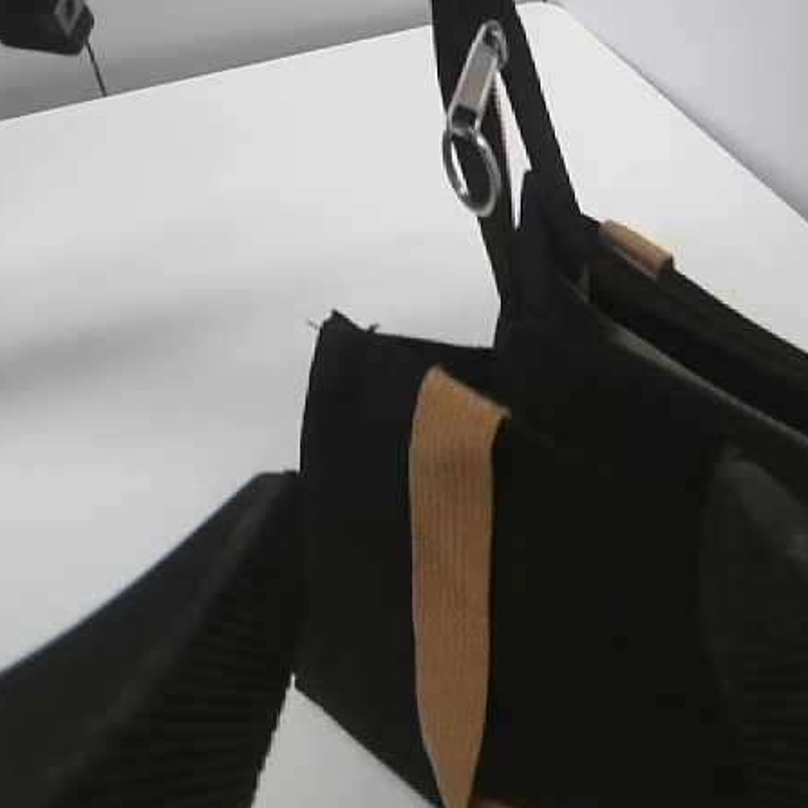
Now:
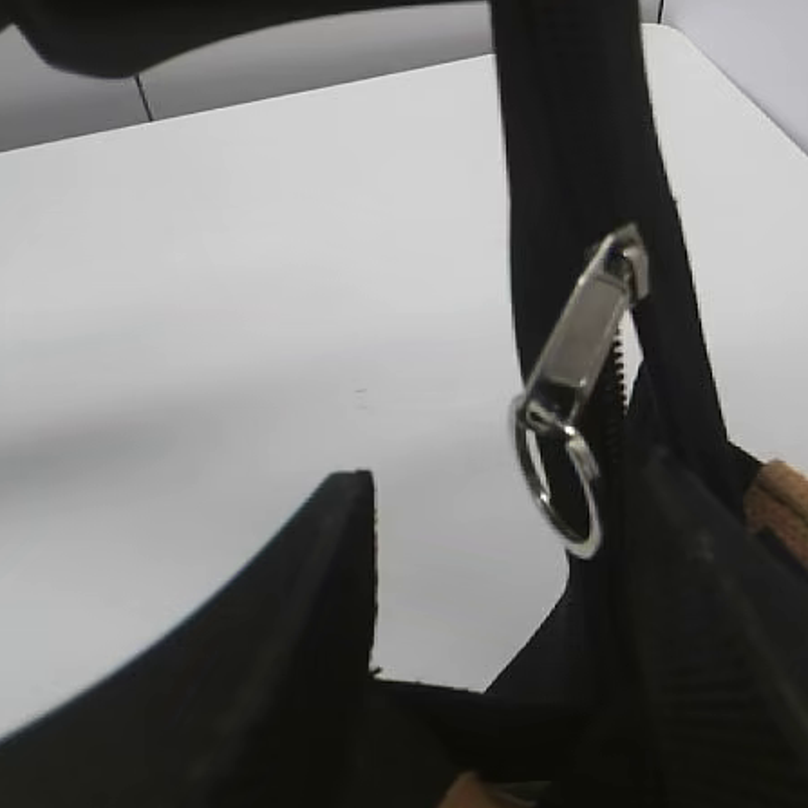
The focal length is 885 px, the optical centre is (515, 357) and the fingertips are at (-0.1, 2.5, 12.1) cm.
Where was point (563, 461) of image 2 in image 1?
[473, 154]
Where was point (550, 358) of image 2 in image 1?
[460, 93]
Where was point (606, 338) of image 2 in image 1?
[488, 84]
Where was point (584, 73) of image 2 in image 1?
out of view
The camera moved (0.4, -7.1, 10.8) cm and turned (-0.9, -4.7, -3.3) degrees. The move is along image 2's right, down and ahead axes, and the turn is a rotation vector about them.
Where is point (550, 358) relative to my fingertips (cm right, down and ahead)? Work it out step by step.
In image 1: (460, 93)
Lens distortion: small
Corrected for the turn = (460, 93) rotated by (0.9, 4.7, 3.3) degrees = (548, 77)
Disparity in y = 77 − 358 = -281 px
Pixels from centre = 77 − 357 = -280 px
Depth = (focal length × move down − pixels from centre × move ahead) ÷ disparity = (885 × (-7.1) − (-280) × 10.8) ÷ (-281) = (-6283.5 − (-3024)) ÷ (-281) = -3259.5 ÷ (-281) = 11.6 cm
Right of the camera = (x − centre x) × depth ÷ focal length = (550 − 515) × 11.6 ÷ 885 = 0.5 cm
Down from the camera = (y − centre y) × depth ÷ focal length = (358 − 357) × 11.6 ÷ 885 = 0.0 cm
From the fingertips = (right, down, depth) − fingertips = (0.5, 0.0, 11.6) − (-0.1, 2.5, 12.1) = (0.6, -2.5, -0.5) cm
Is that point where the fingertips would close? no
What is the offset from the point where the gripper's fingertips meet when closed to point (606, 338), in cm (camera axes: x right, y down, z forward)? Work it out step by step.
In image 1: (488, 84)
Lens distortion: small
Corrected for the turn = (488, 84) rotated by (0.9, 4.7, 3.3) degrees = (577, 69)
Disparity in y = 69 − 338 = -269 px
Pixels from centre = 69 − 357 = -288 px
Depth = (focal length × move down − pixels from centre × move ahead) ÷ disparity = (885 × (-7.1) − (-288) × 10.8) ÷ (-269) = (-6283.5 − (-3110.4)) ÷ (-269) = -3173.1 ÷ (-269) = 11.8 cm
Right of the camera = (x − centre x) × depth ÷ focal length = (606 − 515) × 11.8 ÷ 885 = 1.2 cm
Down from the camera = (y − centre y) × depth ÷ focal length = (338 − 357) × 11.8 ÷ 885 = -0.3 cm
From the fingertips = (right, down, depth) − fingertips = (1.2, -0.3, 11.8) − (-0.1, 2.5, 12.1) = (1.3, -2.8, -0.3) cm
Is that point where the fingertips would close? no
